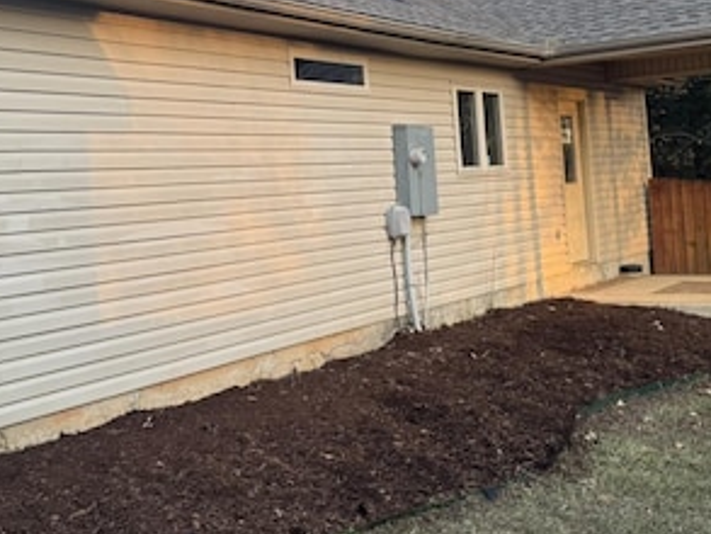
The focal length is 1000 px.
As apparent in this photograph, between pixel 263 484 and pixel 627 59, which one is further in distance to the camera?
pixel 627 59

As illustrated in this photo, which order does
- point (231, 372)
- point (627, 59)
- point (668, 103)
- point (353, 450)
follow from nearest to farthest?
point (353, 450), point (231, 372), point (627, 59), point (668, 103)

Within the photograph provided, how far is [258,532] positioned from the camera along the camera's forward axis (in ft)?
14.3

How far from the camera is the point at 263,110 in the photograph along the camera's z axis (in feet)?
23.2

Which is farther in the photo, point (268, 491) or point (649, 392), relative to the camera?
point (649, 392)

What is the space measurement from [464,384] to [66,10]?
3530 millimetres

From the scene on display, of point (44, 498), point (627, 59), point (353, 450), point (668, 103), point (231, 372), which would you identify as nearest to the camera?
point (44, 498)

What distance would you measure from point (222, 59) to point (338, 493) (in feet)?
10.3

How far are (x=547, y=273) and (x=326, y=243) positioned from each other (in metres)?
4.04

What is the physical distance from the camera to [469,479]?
5374 mm

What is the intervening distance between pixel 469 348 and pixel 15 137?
13.5 feet

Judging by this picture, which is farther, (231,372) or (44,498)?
(231,372)

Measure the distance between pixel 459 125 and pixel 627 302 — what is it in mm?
2436

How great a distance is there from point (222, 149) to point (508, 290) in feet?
14.3

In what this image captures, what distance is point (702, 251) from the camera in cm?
1357

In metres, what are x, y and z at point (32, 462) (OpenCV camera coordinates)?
(-1.55, 0.93, 4.80)

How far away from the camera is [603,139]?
1265 cm

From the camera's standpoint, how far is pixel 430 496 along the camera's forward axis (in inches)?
202

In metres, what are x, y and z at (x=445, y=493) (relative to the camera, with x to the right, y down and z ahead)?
(0.43, 1.11, 5.19)

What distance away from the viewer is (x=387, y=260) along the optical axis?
847 centimetres

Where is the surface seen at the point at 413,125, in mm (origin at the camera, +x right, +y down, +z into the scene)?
(506, -1253, 8824)

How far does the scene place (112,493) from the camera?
4455mm

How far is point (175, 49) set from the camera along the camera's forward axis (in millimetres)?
6246
